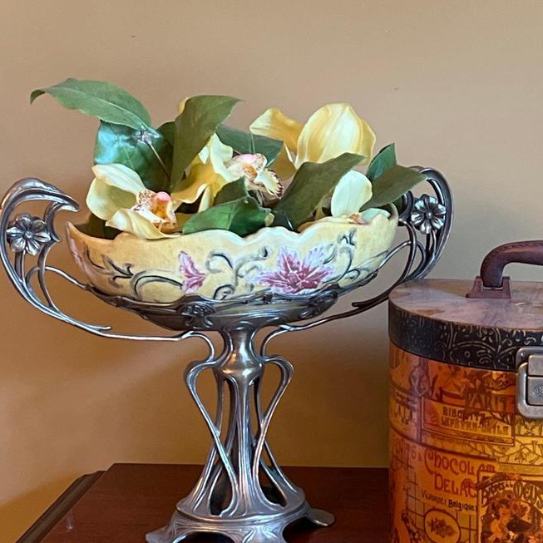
The longest visible dimension of the porcelain bowl with floral pattern is 233 millimeters.
The distance between the lens and the metal latch clasp is 1185 millimeters.
The distance from the camera to the porcelain bowl with floral pattern is 1201 millimeters.
